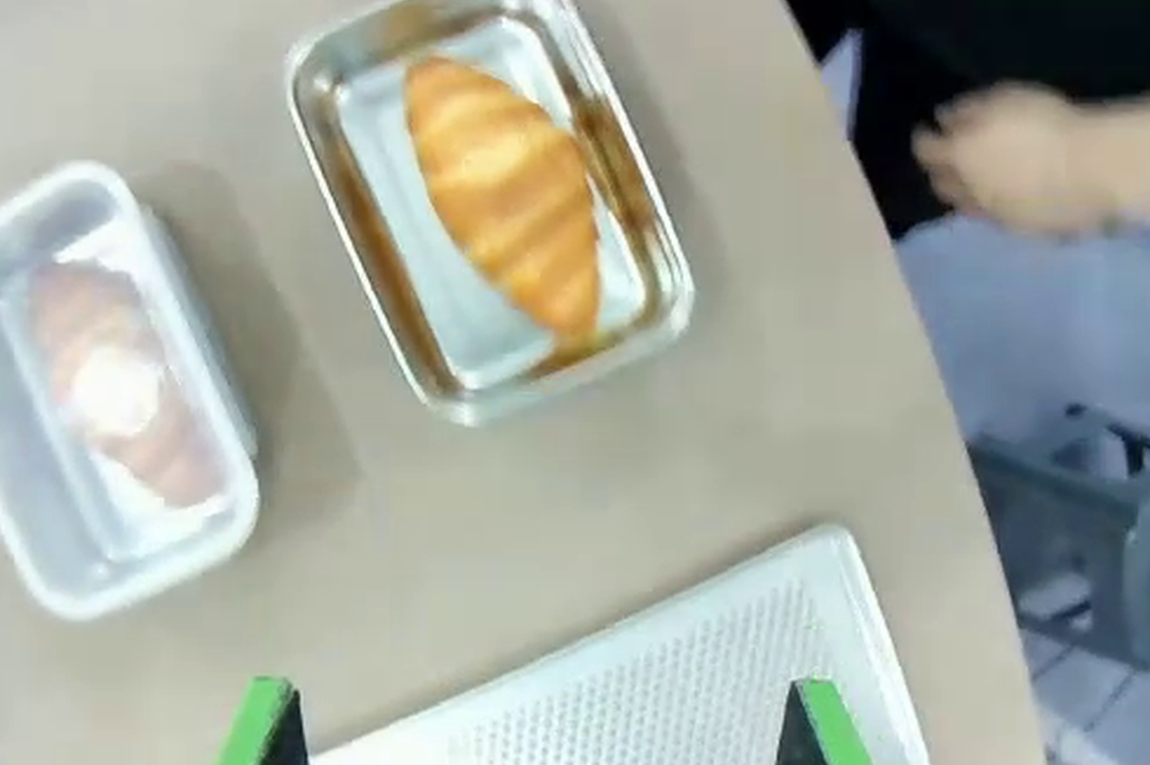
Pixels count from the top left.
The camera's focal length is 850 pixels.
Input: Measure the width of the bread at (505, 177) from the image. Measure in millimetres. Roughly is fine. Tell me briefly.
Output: The bread at (505, 177) measures 67 mm across.
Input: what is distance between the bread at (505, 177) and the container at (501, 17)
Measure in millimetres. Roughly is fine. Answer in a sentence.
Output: The actual distance between the bread at (505, 177) and the container at (501, 17) is close to 95 mm.
